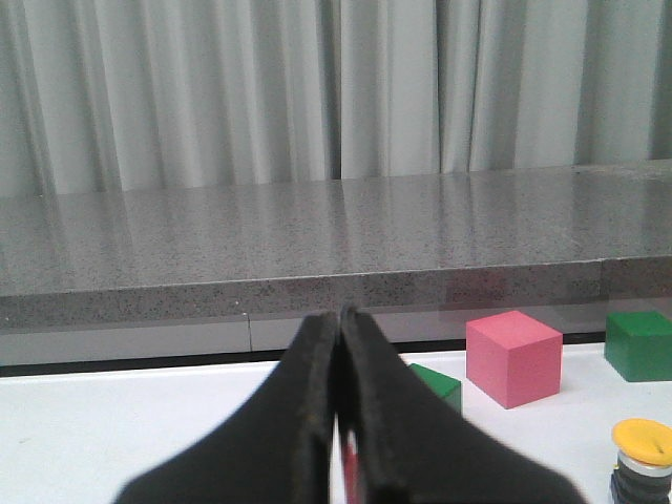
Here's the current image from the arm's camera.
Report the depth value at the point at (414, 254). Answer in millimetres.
584 mm.
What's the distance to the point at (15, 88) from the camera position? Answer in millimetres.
1111 mm.
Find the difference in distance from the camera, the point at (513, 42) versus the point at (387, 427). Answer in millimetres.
983 mm.
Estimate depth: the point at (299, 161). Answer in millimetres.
1163 mm.
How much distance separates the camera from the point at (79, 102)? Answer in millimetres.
1124 mm.
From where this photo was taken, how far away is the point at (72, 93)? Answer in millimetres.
1113 mm.
